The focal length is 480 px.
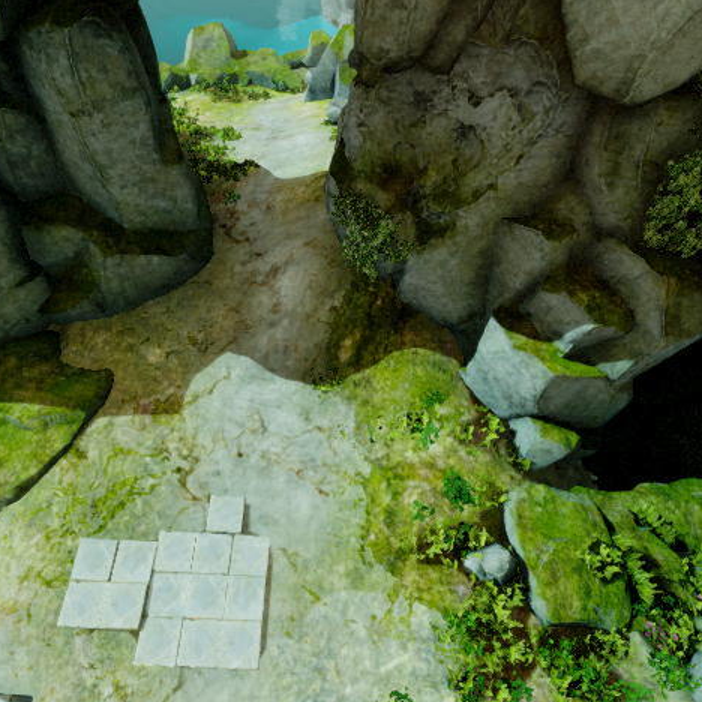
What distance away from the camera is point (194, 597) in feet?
33.0

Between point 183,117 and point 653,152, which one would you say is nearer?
point 653,152

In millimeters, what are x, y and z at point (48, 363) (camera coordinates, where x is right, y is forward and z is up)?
(-7937, 12094, -312)

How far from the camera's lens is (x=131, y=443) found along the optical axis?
37.7 ft

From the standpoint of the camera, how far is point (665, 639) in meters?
10.4

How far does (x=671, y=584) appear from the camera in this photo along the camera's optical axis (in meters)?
11.0

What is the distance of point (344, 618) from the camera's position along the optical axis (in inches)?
406

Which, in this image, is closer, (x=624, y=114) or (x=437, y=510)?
(x=624, y=114)

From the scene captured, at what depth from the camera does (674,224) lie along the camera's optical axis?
30.4 feet

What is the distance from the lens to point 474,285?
35.8 feet

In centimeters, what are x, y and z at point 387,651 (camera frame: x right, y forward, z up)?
(69, 1011, -597)

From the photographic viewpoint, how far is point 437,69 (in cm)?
925

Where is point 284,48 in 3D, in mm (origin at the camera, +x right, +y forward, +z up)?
(-6707, 45319, 30054)

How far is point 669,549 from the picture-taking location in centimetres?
1137

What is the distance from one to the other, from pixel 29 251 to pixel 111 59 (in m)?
5.43

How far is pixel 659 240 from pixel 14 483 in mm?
14281

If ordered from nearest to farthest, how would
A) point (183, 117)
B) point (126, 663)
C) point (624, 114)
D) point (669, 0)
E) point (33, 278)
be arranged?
point (669, 0), point (624, 114), point (126, 663), point (33, 278), point (183, 117)

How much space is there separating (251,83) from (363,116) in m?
20.4

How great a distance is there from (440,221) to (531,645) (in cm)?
875

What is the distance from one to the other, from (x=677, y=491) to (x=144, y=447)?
1283 cm

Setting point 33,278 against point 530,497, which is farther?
point 33,278

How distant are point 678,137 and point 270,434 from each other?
1030 centimetres

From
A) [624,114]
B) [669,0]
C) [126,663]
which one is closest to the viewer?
[669,0]
